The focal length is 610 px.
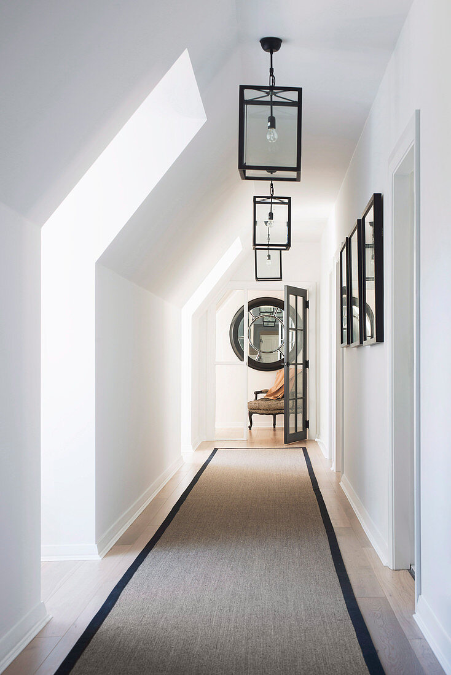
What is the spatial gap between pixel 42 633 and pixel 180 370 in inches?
164

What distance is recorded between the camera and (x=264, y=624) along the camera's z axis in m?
2.43

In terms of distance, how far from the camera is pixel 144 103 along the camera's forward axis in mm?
3279

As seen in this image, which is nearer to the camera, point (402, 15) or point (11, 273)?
point (11, 273)

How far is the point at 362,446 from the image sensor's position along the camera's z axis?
13.5ft

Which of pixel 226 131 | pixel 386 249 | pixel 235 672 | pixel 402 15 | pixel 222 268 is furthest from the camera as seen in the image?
pixel 222 268

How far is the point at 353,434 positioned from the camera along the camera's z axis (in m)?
4.59

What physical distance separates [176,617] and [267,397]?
21.6 ft

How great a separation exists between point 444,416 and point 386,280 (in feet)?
4.10

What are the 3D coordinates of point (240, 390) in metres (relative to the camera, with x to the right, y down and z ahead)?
(0.24, 0.83, 9.53)

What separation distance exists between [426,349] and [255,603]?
132cm

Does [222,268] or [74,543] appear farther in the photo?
[222,268]

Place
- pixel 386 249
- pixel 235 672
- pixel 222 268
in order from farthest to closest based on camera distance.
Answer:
pixel 222 268 → pixel 386 249 → pixel 235 672

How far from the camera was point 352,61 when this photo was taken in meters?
3.24

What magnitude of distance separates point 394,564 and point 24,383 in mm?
2020

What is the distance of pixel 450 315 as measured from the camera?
206 cm

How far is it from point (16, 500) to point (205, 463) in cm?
402

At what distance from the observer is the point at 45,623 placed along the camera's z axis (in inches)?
96.6

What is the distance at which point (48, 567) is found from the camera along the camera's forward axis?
315 cm

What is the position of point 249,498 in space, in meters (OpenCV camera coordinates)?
(0.19, 1.23, 4.63)

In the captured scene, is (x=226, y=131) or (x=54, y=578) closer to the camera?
(x=54, y=578)

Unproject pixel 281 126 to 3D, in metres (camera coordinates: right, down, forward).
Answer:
(0.24, -0.91, 2.62)

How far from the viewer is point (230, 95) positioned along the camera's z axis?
11.5ft
